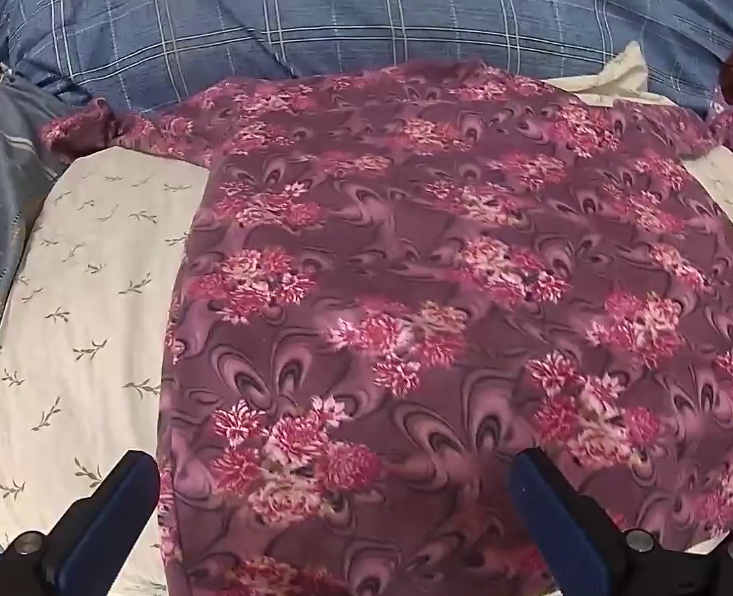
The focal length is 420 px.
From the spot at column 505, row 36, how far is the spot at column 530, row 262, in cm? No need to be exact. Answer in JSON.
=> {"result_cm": 41}
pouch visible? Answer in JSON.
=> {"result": false}
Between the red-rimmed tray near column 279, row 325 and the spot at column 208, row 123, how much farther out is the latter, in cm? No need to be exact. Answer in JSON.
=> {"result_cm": null}
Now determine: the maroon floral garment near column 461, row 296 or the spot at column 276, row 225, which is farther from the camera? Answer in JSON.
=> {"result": "spot at column 276, row 225"}
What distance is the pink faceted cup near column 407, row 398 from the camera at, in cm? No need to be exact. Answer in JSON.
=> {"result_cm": null}
